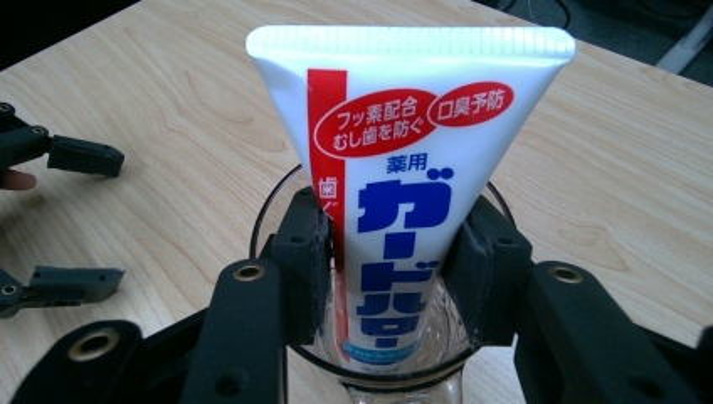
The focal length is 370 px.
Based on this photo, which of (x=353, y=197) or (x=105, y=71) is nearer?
(x=353, y=197)

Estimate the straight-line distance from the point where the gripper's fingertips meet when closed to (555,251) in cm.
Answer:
13.9

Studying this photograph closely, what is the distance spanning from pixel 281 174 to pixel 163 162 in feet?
0.298

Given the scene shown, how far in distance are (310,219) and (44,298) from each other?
0.581 ft

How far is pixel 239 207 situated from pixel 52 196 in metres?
0.141

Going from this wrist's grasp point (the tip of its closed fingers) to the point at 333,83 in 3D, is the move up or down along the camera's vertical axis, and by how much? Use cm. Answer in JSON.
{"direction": "up", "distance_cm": 2.6}

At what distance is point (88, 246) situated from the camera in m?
0.232

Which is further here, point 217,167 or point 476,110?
point 217,167

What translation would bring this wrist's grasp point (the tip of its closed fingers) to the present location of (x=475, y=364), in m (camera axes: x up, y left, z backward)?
(-0.072, -0.049, -0.064)

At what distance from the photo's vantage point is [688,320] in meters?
0.179

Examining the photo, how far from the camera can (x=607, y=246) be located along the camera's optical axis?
0.203 metres

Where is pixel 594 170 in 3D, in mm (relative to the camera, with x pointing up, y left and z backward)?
(20, -152, -231)

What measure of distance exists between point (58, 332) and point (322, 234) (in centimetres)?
21.0

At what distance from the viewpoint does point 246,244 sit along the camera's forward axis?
0.730 feet

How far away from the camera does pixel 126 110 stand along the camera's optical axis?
0.986 ft

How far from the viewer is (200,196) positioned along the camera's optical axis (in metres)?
0.246

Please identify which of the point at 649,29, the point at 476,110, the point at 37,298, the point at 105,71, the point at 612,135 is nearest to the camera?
the point at 476,110

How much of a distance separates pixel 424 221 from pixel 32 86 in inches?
16.19

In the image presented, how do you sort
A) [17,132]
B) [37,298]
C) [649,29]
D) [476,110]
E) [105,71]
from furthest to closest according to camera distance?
1. [649,29]
2. [105,71]
3. [17,132]
4. [37,298]
5. [476,110]

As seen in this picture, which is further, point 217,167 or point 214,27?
point 214,27

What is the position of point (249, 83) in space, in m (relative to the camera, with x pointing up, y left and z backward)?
(0.099, 0.089, -0.305)

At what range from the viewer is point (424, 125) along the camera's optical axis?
2.50 inches

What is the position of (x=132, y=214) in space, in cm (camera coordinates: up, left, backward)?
(-0.9, 14.9, -24.2)

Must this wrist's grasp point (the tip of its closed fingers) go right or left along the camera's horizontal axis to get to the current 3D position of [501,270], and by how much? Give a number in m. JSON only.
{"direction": "right", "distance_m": 0.021}

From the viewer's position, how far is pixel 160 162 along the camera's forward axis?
26.6cm

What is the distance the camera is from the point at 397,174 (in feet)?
0.233

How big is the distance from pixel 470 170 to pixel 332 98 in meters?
0.030
